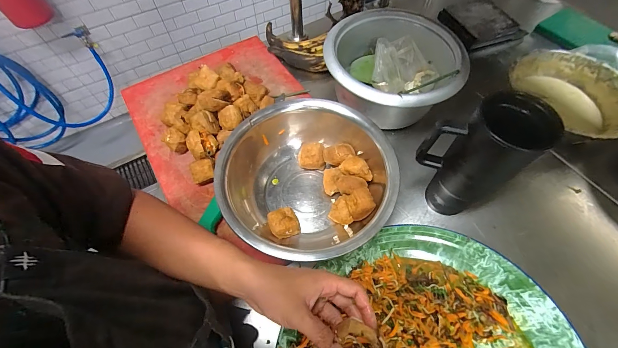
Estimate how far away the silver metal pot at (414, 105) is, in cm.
61.3
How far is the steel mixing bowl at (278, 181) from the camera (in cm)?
50.4
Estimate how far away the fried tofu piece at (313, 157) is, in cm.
55.6
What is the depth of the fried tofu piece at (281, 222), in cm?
49.5
